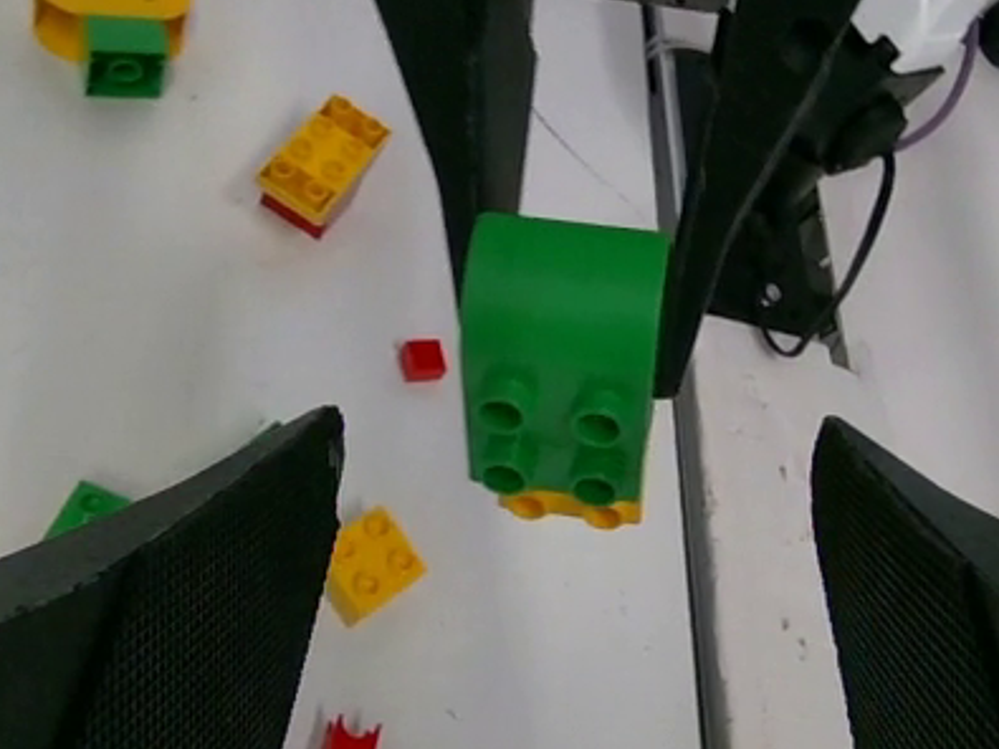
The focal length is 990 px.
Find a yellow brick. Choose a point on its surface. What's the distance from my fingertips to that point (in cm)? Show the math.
Where the fingertips would meet: at (571, 433), depth ≈ 14.9 cm
Yellow brick: at (314, 170), depth ≈ 42.3 cm
Forward = object depth − fingertip depth = 42.3 − 14.9 = 27.4 cm
Right of the fingertips ≈ -12.1 cm
Down from the fingertips ≈ -7.9 cm
Straight-line distance = √(forward² + right² + down²) = √(27.4² + (-12.1)² + (-7.9)²) = 31.0 cm
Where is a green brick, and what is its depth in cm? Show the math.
Location: (127, 49)
Edges: (84, 58), (168, 58)
Size in pixels = 168 − 84 = 84 px
True size ≈ 3.5 cm
Distance from the camera = focal length × true size ÷ size in pixels = 990 × 3.5 ÷ 84 = 41.2 cm
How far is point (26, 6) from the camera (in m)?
0.44
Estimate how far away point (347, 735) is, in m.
0.34
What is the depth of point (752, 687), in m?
0.44
